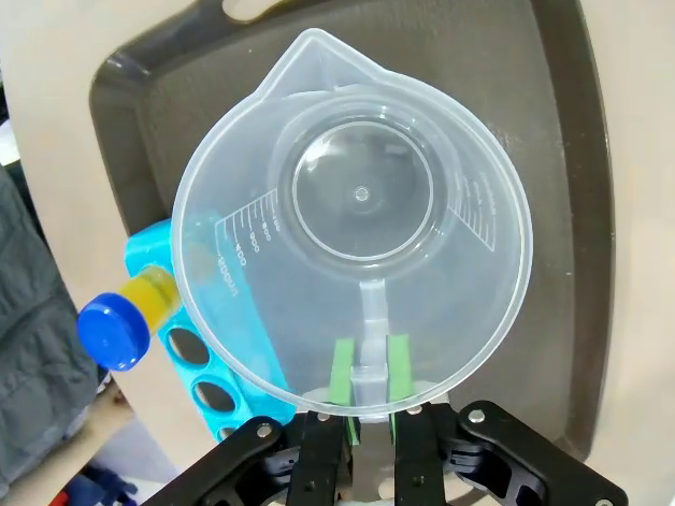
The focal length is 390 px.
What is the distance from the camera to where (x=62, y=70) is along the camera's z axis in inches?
8.70

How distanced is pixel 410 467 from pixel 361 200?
0.140 m

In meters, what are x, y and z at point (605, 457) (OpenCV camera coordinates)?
(0.263, 0.199, 0.280)

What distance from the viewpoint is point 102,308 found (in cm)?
14.2

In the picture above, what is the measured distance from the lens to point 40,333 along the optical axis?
0.327m

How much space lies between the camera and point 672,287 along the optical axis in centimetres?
21.4

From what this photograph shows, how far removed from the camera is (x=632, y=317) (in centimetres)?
22.8

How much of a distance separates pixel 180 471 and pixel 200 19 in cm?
42.7

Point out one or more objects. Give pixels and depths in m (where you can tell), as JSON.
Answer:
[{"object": "blue cap", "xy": [127, 321], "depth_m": 0.145}, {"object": "clear measuring beaker", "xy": [353, 251]}]

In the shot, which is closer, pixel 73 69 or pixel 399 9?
pixel 399 9

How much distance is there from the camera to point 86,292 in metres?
0.289

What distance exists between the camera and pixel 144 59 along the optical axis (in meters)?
0.200

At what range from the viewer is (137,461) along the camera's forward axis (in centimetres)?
188.8

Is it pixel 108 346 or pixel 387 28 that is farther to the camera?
pixel 387 28

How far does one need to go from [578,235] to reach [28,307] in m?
0.489

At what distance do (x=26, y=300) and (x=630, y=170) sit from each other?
53.4cm

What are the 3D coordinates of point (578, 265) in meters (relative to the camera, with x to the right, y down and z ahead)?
(0.151, 0.008, 0.213)

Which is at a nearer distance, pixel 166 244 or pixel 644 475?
pixel 166 244
